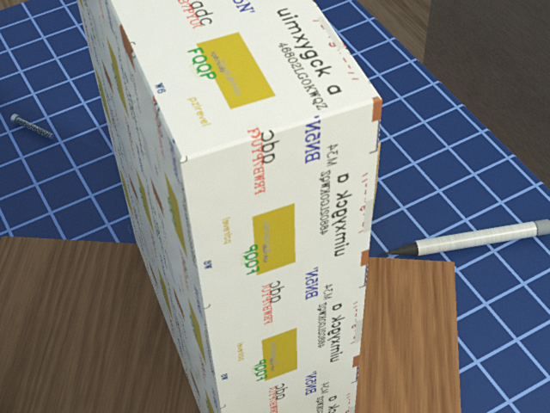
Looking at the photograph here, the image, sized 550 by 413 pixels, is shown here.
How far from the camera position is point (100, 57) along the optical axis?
35.1 cm

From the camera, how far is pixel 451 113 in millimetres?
570

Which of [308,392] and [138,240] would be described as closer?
[308,392]

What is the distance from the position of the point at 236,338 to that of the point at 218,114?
9.3 centimetres

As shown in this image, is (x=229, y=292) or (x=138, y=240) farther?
(x=138, y=240)

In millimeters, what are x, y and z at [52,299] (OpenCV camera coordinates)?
(-121, 51, 485)

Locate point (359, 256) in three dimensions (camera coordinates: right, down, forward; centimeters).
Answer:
(2.8, 1.6, 28.9)

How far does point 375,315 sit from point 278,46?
0.822 feet

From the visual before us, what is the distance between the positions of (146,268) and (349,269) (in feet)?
0.728

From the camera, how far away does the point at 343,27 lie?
0.627m

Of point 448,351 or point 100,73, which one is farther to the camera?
point 448,351

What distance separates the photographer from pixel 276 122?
0.759 feet

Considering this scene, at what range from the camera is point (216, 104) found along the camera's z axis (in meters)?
0.236

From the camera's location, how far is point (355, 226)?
276 mm

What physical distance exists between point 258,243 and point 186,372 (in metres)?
0.199

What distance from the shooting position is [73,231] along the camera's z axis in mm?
517

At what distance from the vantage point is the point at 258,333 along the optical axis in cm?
30.0
